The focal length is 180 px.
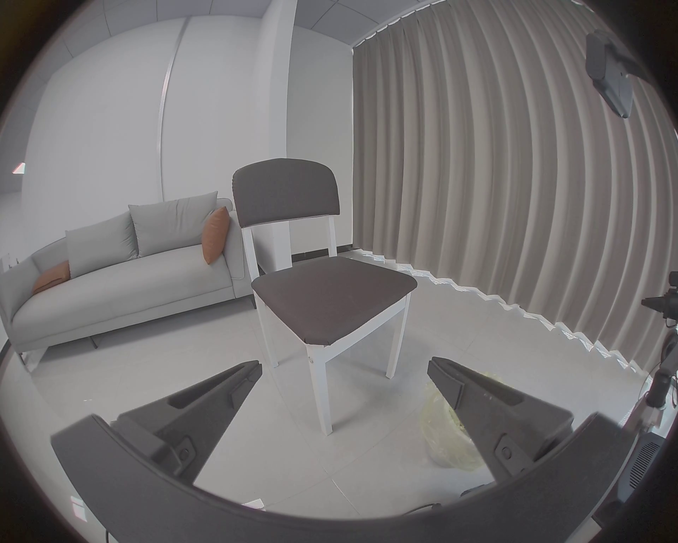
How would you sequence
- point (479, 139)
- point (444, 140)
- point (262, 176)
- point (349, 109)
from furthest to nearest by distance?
point (349, 109), point (444, 140), point (479, 139), point (262, 176)

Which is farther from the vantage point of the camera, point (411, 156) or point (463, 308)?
point (411, 156)

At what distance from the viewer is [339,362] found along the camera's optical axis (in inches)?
30.55

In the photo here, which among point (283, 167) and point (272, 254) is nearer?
point (283, 167)

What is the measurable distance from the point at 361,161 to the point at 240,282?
1.946 meters

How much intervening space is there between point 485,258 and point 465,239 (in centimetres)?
22.1

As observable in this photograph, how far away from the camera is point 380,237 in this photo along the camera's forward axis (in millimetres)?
2085

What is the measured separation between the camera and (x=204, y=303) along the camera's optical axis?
3.113ft

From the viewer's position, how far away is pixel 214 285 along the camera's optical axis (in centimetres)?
93.7

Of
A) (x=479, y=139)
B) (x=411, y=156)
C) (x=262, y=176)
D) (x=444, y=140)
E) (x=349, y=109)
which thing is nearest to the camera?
(x=262, y=176)

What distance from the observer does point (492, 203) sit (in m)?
1.087

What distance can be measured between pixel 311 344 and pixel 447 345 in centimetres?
82.4

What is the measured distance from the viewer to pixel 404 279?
20.52 inches

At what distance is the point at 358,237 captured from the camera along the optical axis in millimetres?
2397

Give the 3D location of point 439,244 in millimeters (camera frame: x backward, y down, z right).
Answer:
(-1500, -243, 884)

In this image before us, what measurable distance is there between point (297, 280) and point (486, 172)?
5.006 feet

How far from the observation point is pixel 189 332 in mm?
894

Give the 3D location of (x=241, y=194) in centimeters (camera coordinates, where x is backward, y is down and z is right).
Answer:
(-47.6, -22.8, -28.9)

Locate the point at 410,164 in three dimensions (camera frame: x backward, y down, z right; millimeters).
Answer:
(-1532, -1022, 671)

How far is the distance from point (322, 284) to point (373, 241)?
5.865 ft

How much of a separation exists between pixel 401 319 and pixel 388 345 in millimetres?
359

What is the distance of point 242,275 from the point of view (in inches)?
39.83

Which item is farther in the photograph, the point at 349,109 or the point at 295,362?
the point at 349,109
